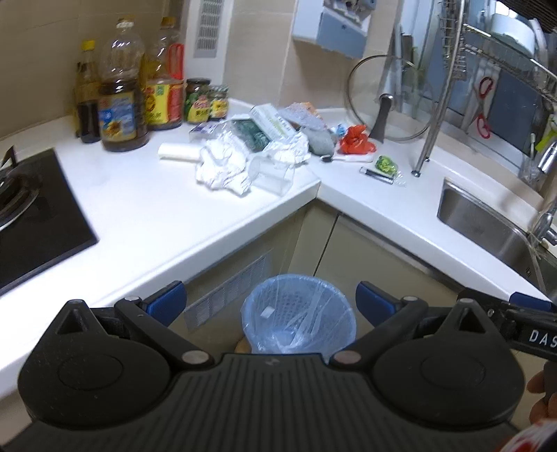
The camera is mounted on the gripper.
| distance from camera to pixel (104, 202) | 337mm |
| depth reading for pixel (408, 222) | 428mm |
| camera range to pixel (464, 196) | 678mm |
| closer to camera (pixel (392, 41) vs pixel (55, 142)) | Pixel (55, 142) |
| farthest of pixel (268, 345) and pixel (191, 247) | Pixel (268, 345) |
